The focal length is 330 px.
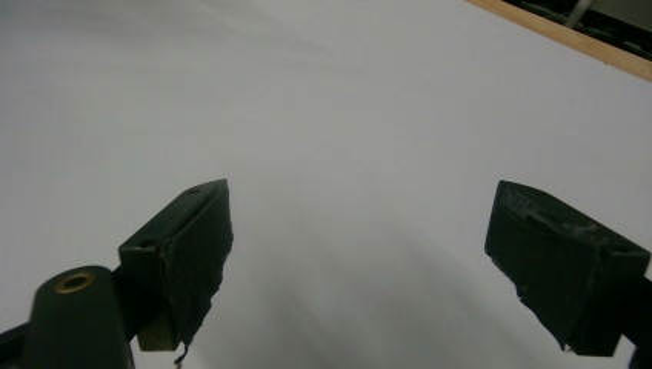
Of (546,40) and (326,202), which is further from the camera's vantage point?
(546,40)

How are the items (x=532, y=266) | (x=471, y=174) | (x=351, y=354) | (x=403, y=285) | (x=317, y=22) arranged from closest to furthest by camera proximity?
(x=532, y=266) → (x=351, y=354) → (x=403, y=285) → (x=471, y=174) → (x=317, y=22)

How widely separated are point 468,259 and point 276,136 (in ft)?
0.462

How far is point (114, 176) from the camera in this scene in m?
0.198

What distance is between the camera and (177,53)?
27.7cm

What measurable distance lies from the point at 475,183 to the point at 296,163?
0.116 metres

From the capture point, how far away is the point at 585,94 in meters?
0.282

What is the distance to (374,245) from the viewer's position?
0.596 feet

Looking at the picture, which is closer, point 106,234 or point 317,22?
point 106,234

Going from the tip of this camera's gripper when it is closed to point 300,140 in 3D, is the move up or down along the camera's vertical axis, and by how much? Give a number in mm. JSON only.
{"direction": "up", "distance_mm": 38}

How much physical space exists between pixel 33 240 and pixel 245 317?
11.9cm

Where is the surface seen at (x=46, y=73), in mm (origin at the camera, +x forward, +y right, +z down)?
(250, -210, -85)

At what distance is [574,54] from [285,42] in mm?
279

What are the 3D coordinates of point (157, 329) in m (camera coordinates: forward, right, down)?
(0.068, -0.034, 0.030)

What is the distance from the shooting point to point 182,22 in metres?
0.308

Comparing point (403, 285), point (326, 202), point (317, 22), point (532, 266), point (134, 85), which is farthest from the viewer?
point (317, 22)

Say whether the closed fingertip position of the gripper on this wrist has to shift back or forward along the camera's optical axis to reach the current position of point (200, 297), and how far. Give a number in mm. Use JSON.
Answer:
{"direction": "back", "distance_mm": 36}

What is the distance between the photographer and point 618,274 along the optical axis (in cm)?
6.2

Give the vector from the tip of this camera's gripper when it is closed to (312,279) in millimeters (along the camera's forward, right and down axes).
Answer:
(55, -15, 39)

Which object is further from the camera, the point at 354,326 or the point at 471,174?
the point at 471,174

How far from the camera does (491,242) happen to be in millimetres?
94

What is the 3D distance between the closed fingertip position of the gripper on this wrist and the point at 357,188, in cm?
9.3

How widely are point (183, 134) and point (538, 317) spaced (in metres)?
0.214

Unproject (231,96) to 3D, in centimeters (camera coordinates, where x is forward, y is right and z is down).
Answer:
(24.8, -6.9, -6.7)

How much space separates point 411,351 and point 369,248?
0.174 ft

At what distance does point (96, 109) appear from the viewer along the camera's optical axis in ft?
0.753

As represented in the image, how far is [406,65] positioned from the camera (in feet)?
0.949
